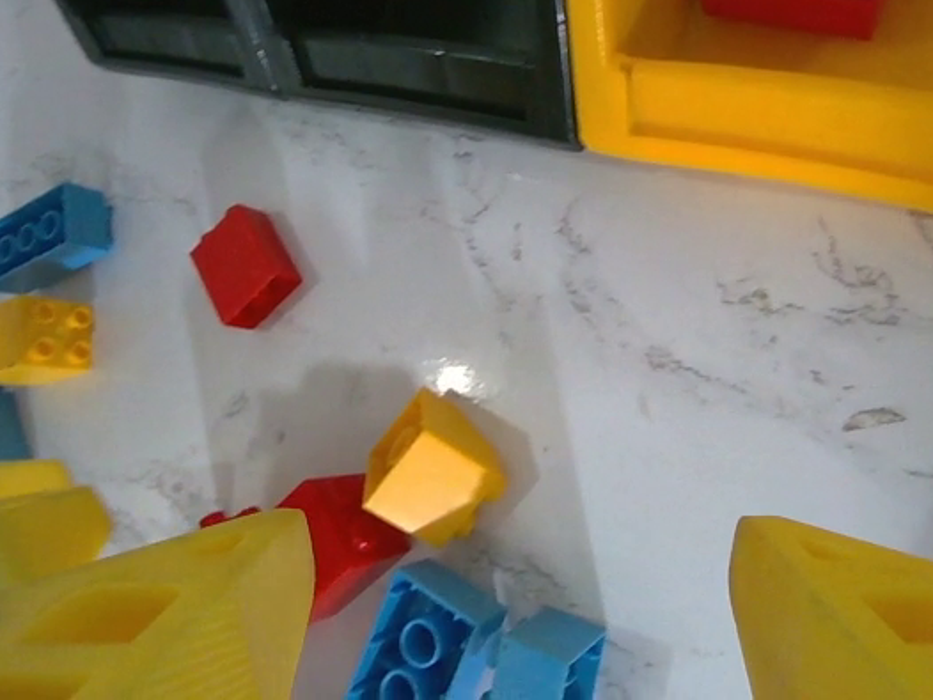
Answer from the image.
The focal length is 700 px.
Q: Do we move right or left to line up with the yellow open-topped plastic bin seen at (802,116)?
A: Right
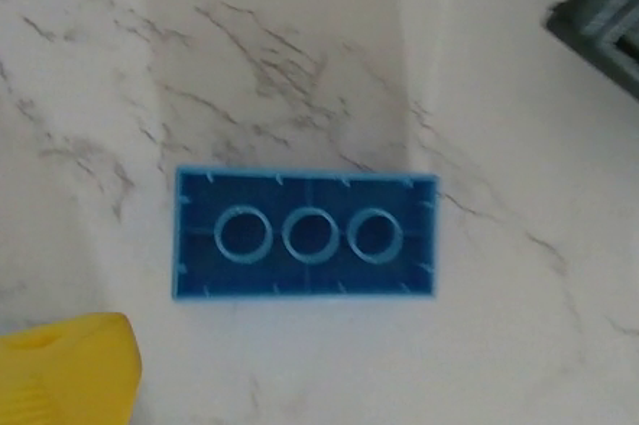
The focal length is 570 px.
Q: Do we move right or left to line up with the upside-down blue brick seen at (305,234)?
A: Left
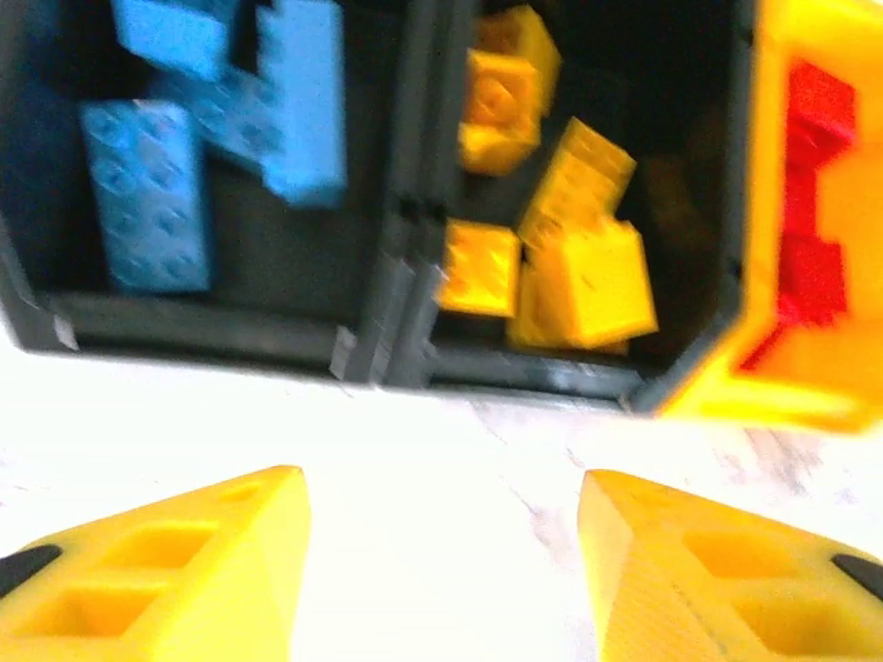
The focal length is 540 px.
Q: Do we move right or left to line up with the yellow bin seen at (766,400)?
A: Right
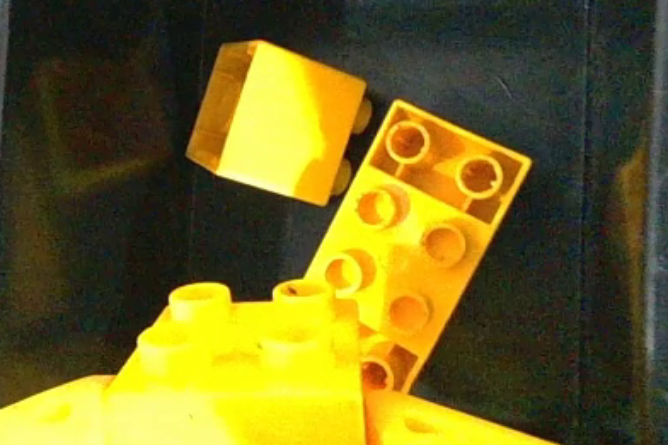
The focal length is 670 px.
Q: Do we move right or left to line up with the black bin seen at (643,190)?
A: Right
